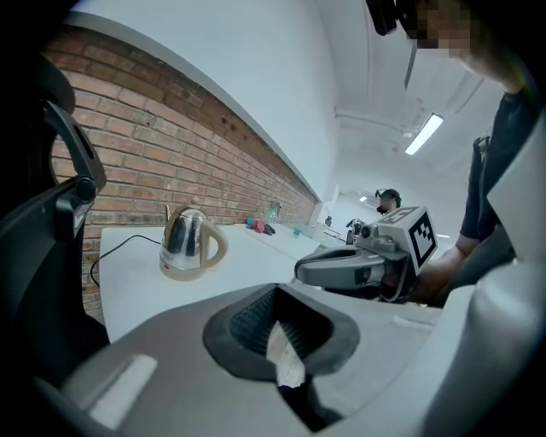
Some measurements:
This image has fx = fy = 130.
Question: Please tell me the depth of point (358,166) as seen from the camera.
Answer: 3.0 meters

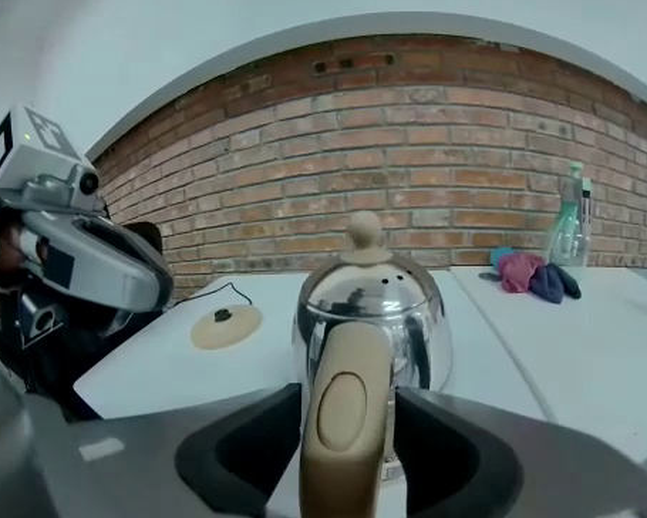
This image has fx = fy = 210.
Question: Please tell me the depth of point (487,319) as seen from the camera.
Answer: 0.3 meters

